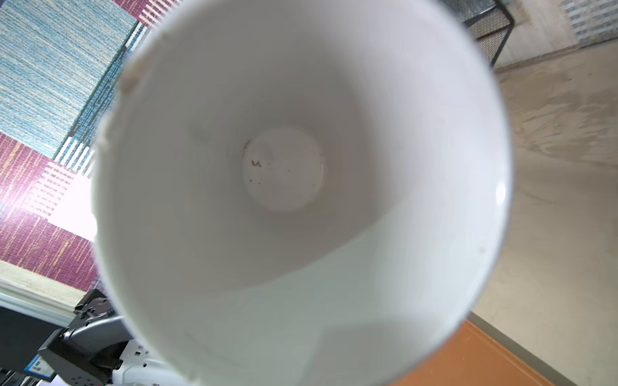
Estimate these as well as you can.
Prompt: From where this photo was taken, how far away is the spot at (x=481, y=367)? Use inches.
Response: 11

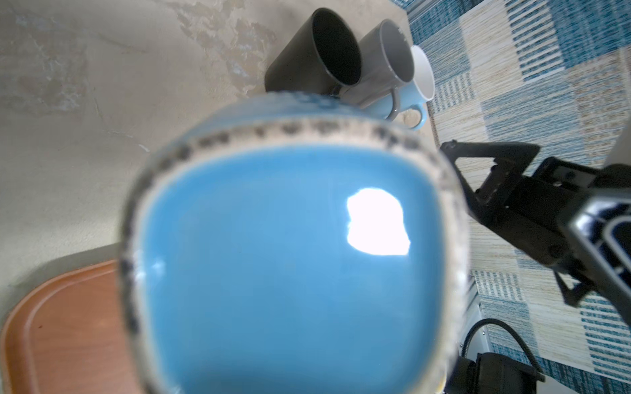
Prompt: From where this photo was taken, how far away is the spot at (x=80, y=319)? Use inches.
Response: 6

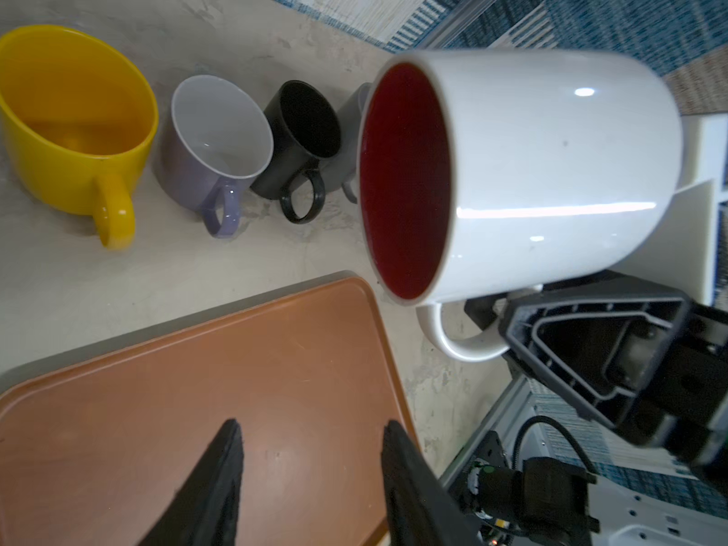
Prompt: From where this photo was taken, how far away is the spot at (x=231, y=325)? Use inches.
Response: 11

